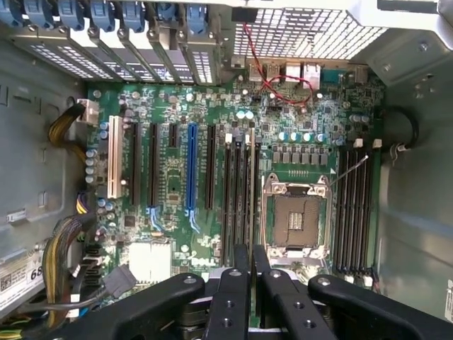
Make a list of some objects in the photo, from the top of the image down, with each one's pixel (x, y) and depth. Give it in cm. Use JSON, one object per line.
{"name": "blue plastic latch", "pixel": [102, 12], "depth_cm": 17.3}
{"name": "blue plastic latch", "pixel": [71, 12], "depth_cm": 17.3}
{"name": "blue plastic latch", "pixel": [133, 12], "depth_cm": 17.3}
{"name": "blue plastic latch", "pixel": [166, 12], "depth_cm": 18.0}
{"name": "blue plastic latch", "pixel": [196, 22], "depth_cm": 17.7}
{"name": "red wire", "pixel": [266, 84], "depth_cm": 26.2}
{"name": "multicolored cable bundle", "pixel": [57, 131], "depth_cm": 23.1}
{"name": "green computer motherboard", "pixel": [180, 176], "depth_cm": 30.2}

